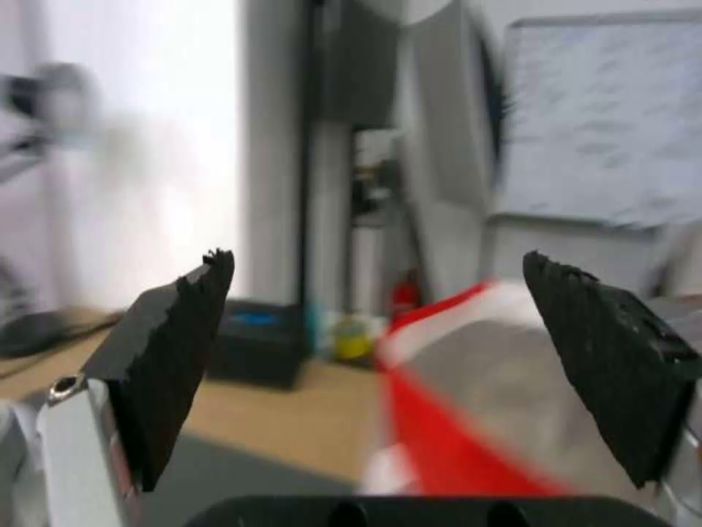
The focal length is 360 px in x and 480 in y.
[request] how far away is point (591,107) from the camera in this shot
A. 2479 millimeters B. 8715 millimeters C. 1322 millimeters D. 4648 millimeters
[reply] A
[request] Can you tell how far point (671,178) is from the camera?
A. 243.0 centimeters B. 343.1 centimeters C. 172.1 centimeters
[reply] A
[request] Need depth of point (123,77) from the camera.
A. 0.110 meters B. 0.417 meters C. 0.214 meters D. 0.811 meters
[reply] D
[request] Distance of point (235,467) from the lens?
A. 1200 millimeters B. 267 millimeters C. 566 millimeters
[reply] C
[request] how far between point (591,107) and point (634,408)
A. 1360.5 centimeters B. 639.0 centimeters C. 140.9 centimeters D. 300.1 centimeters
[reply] D
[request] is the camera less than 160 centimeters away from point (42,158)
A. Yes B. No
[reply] A
